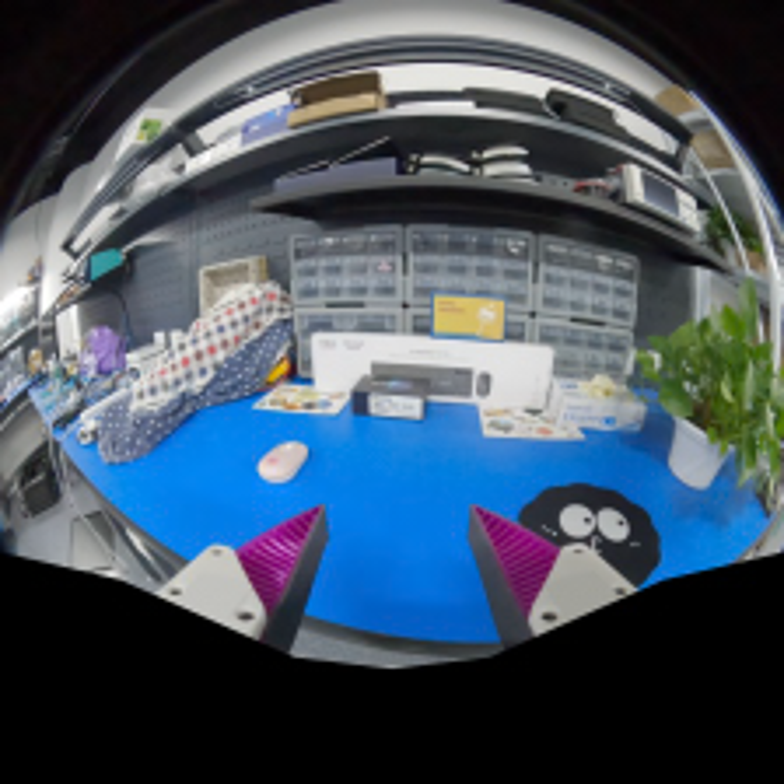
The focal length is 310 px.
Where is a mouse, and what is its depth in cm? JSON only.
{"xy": [285, 460], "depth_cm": 41.3}
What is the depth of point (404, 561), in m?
0.287
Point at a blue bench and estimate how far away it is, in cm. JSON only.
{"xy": [404, 491], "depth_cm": 39.8}
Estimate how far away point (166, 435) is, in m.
0.501
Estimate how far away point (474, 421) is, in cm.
58.6
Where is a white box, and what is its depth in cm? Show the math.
Pixel: (428, 362)
Endpoints: (429, 396), (433, 337)
Span in pixels = sqrt((433 - 429)^2 + (396 - 337)^2) = 59 px
Actual span ≈ 12.9 cm
Distance = focal length * actual span / span in pixels = 310 * 12.9 / 59 = 67.8 cm
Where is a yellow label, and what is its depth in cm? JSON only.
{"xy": [467, 316], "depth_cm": 59.5}
